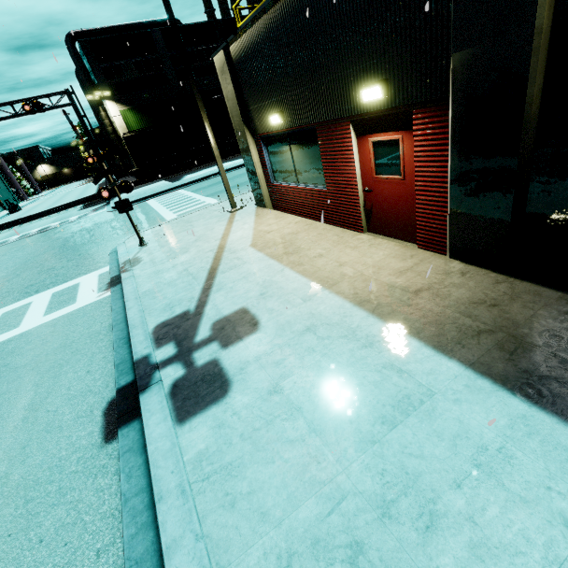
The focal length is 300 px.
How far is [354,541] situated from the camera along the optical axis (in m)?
2.27

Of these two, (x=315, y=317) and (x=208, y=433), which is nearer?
(x=208, y=433)

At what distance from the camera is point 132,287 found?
7.54 metres

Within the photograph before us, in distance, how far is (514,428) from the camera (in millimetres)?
2672

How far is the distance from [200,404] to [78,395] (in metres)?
2.61

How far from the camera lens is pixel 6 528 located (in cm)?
328

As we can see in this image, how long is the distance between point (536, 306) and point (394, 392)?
2.24 meters

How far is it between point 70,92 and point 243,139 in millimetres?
25483

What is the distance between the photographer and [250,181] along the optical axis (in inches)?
437

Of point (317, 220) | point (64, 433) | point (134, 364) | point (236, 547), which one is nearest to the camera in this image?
point (236, 547)

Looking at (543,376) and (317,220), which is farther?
(317,220)

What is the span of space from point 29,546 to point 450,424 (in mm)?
4358

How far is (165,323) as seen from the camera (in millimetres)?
5647

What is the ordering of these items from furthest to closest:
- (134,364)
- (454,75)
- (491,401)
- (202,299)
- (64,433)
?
(202,299), (134,364), (64,433), (454,75), (491,401)

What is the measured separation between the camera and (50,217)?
28.1m

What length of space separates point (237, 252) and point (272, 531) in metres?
6.22

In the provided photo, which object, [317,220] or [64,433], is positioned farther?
[317,220]

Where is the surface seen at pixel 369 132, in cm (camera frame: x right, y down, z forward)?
(168, -300, 586)

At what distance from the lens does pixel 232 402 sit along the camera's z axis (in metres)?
3.67

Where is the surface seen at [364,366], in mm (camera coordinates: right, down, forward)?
(974, 996, 3644)

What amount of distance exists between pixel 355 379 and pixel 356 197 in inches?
183

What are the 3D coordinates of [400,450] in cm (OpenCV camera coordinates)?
(105, 150, 274)

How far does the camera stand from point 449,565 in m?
2.05
